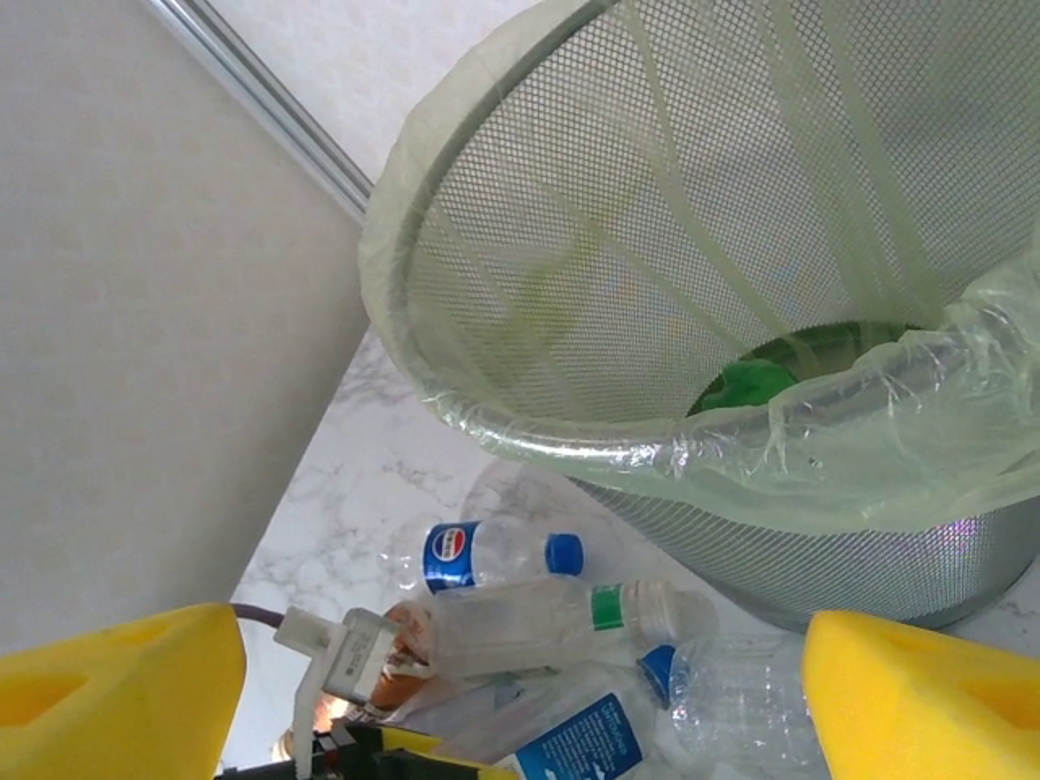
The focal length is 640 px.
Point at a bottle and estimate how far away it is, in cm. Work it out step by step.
Pixel: (446, 556)
Edge pixels: (480, 521), (483, 584)
Span in the image = √((483 − 480)² + (584 − 521)²) = 63 px
Real span ≈ 4.6 cm
Distance from the camera = focal length × real span / span in the image = 640 × 4.6 / 63 = 46.7 cm
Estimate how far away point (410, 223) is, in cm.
28.3
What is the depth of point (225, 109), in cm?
73.3
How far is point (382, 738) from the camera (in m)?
0.350
